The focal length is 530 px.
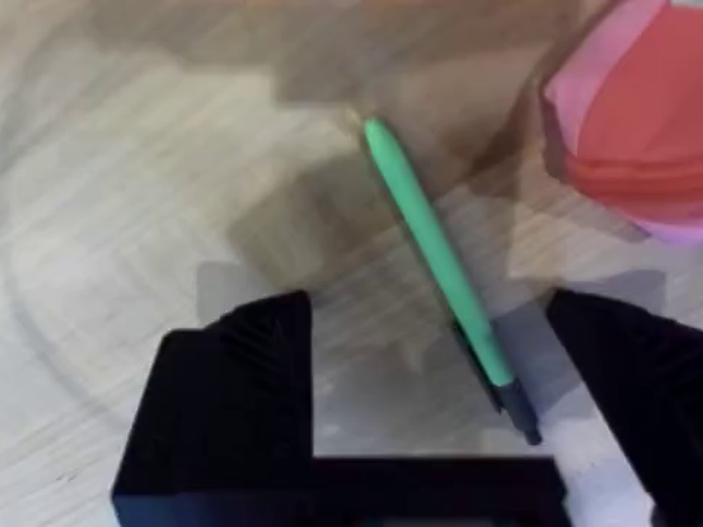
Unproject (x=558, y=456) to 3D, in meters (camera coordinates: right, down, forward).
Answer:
(0.088, 0.083, 0.236)

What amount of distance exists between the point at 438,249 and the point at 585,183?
0.169 ft

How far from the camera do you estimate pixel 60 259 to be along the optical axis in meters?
0.196

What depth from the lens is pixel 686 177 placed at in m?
0.142

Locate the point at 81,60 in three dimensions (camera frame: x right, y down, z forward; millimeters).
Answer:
(-92, -69, 177)

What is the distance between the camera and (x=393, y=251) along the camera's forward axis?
204 millimetres

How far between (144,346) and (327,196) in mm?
95

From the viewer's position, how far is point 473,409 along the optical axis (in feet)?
0.742

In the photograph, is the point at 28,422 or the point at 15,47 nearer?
the point at 15,47

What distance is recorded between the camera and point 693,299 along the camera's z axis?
218 millimetres

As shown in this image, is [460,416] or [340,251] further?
[460,416]

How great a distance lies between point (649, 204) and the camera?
0.510ft

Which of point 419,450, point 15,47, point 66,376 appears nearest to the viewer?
point 15,47

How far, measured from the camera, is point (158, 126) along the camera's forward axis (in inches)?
7.27

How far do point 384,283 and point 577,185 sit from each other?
7.4 centimetres

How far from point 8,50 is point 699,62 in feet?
0.682

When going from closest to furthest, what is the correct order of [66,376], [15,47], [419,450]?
[15,47] < [66,376] < [419,450]

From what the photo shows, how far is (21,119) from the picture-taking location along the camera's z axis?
180 mm

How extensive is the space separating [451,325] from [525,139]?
0.244 ft

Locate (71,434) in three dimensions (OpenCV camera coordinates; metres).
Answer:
(-0.119, 0.073, 0.218)

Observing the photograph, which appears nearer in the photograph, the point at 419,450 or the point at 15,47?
the point at 15,47

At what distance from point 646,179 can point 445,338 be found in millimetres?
93

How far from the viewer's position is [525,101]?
0.191m
